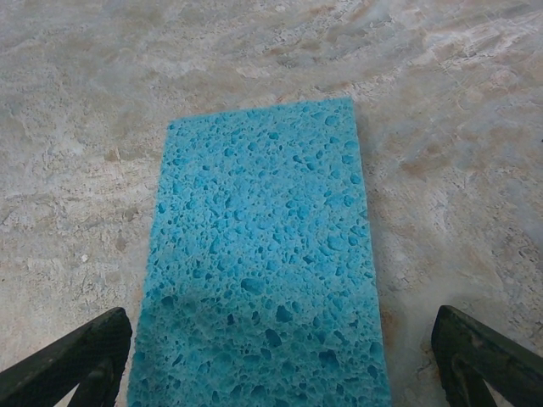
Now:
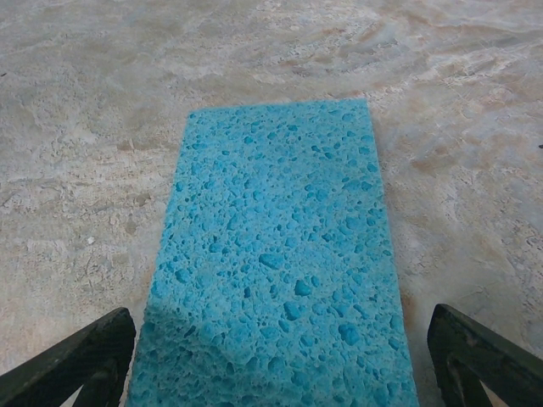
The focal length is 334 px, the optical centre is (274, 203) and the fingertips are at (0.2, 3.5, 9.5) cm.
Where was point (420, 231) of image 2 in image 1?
[406, 242]
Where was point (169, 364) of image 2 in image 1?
[159, 392]
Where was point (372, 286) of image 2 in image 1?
[353, 311]
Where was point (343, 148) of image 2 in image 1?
[325, 158]
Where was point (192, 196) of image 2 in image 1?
[174, 218]
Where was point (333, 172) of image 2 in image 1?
[314, 185]
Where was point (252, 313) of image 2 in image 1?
[236, 341]
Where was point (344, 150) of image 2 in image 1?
[326, 160]
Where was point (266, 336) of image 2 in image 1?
[249, 364]
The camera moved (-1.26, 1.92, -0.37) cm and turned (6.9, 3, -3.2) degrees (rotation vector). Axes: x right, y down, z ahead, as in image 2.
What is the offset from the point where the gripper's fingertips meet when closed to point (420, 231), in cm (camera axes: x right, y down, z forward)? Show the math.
In image 1: (406, 242)
Lens distortion: small
Corrected for the turn = (406, 242) rotated by (-6.9, -3, 3.2) degrees = (385, 289)
Disparity in y = 289 - 231 = 58 px
Pixels from centre = 289 - 203 = 86 px
Depth = (focal length · move down - pixels from centre · move ahead) / disparity = (334 · 1.92 - 86 · (-0.37)) / 58 = (641.28 - (-31.82)) / 58 = 673.1 / 58 = 11.6 cm
Right of the camera = (x - centre x) · depth / focal length = (420 - 274) · 11.6 / 334 = 5.1 cm
Down from the camera = (y - centre y) · depth / focal length = (231 - 203) · 11.6 / 334 = 1.0 cm
From the fingertips = (right, down, depth) - fingertips = (5.1, 1.0, 11.6) - (0.2, 3.5, 9.5) = (4.9, -2.5, 2.1) cm
Would the fingertips close on that exact spot? no
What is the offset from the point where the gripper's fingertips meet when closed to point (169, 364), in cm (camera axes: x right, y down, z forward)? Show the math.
In image 1: (159, 392)
Lens distortion: small
Corrected for the turn = (159, 392) rotated by (-6.9, -3, 3.2) degrees = (116, 446)
Disparity in y = 446 - 364 = 82 px
Pixels from centre = 446 - 203 = 243 px
Depth = (focal length · move down - pixels from centre · move ahead) / disparity = (334 · 1.92 - 243 · (-0.37)) / 82 = (641.28 - (-89.91)) / 82 = 731.19 / 82 = 8.9 cm
Right of the camera = (x - centre x) · depth / focal length = (169 - 274) · 8.9 / 334 = -2.8 cm
Down from the camera = (y - centre y) · depth / focal length = (364 - 203) · 8.9 / 334 = 4.3 cm
From the fingertips = (right, down, depth) - fingertips = (-2.8, 4.3, 8.9) - (0.2, 3.5, 9.5) = (-3.0, 0.8, -0.6) cm
Would the fingertips close on that exact spot? maybe
